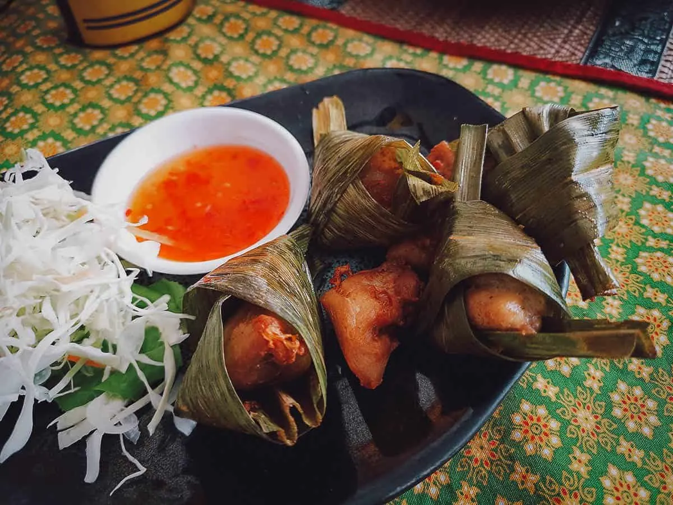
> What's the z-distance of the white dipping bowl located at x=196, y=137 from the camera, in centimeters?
Approximately 31.8 centimeters.
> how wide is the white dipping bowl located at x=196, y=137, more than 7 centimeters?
Yes.
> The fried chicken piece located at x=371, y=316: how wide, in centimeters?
Approximately 4.0 centimeters.
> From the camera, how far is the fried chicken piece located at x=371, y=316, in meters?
Approximately 0.246 meters.
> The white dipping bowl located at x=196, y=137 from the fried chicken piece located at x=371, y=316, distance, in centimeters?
Approximately 12.5 centimeters.
